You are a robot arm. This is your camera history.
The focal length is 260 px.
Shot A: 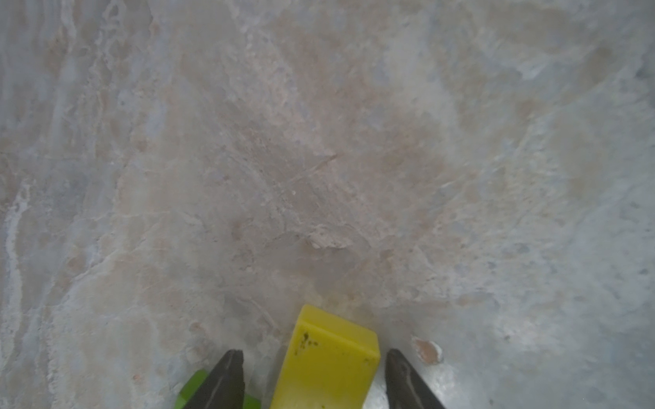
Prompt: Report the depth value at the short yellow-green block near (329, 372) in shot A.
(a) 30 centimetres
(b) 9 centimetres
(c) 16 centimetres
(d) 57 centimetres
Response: b

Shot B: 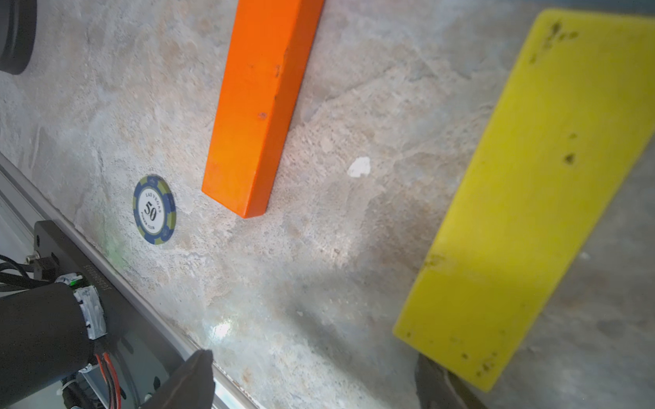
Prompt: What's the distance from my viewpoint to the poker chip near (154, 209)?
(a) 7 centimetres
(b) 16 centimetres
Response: b

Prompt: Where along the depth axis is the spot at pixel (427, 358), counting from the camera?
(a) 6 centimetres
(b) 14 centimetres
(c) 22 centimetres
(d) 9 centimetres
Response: d

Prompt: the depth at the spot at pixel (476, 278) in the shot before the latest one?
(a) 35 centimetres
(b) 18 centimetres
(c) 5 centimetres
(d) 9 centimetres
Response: d

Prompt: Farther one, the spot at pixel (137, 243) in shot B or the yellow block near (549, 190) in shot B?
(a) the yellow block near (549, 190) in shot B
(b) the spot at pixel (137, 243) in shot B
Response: b

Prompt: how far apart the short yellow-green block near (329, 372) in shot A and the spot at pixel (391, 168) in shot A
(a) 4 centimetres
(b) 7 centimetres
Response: b

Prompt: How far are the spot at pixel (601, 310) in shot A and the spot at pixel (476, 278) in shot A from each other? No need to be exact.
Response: 4 centimetres

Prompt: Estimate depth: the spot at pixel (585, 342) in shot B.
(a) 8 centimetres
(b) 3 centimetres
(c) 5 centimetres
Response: a

